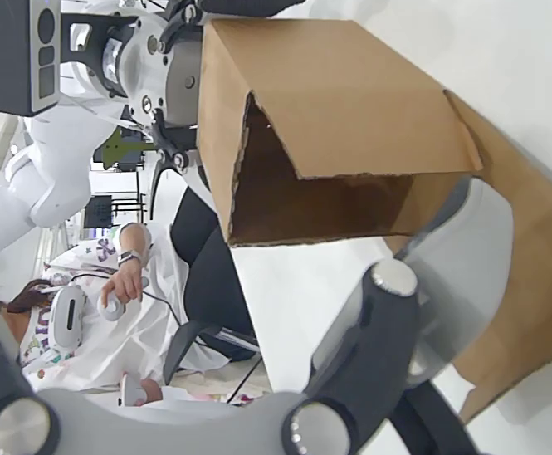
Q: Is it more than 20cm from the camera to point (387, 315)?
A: no
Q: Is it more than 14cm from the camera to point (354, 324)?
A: no
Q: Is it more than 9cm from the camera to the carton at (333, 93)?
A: yes
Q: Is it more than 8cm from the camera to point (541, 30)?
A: yes
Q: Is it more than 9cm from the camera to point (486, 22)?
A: yes
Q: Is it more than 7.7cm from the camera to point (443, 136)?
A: yes
